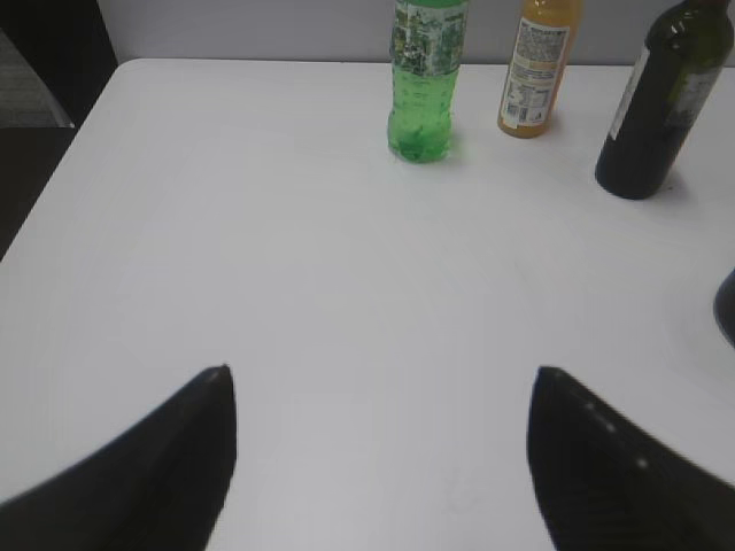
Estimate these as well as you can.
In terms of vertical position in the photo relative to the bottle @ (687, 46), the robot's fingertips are further down.
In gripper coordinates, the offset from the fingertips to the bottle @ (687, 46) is 0.227 m to the right, 0.073 m up and 0.345 m forward.
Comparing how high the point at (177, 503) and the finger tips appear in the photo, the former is lower.
